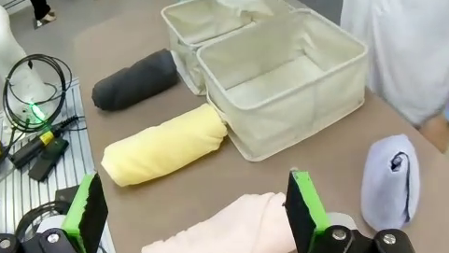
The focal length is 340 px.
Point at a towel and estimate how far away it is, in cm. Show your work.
Position in the image: (160, 149)
Edge pixels: (108, 173), (222, 122)
Span in the image = √((222 - 108)² + (173 - 122)²) = 125 px
Actual span ≈ 22.7 cm
Depth = focal length · actual span / span in the image = 340 · 22.7 / 125 = 61.7 cm
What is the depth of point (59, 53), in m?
2.797
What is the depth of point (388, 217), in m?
0.399
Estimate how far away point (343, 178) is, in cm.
53.3
